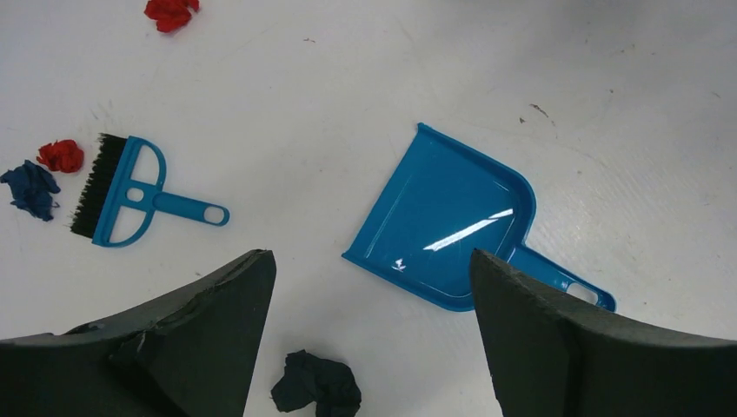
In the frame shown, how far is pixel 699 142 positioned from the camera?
0.280 m

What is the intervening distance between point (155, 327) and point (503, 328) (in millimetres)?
87

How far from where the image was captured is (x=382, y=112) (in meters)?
0.325

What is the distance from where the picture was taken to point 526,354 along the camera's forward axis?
9.1 centimetres

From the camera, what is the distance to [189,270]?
32.5 centimetres

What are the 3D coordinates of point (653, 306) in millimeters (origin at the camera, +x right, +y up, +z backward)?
(192, -67, -266)

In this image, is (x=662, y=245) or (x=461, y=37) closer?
(x=662, y=245)

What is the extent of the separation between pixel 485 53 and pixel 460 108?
0.054 meters

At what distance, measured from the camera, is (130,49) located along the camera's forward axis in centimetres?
37.7

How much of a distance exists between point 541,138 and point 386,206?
0.134m

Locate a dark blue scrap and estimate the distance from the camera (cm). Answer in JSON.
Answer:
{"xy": [33, 188], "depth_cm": 35.6}

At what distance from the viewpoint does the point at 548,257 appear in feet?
0.928

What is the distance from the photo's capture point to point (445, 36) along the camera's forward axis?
0.329 meters

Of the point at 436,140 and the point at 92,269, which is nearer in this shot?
the point at 436,140

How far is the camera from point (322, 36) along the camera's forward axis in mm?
347

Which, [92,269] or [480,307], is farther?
[92,269]

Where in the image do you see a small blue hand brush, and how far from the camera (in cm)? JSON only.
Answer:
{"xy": [122, 195], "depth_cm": 34.6}

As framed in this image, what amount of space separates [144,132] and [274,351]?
0.799ft

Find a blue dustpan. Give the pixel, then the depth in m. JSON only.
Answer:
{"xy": [453, 221], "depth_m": 0.298}

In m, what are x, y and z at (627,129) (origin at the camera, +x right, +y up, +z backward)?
(0.189, 0.064, -0.290)
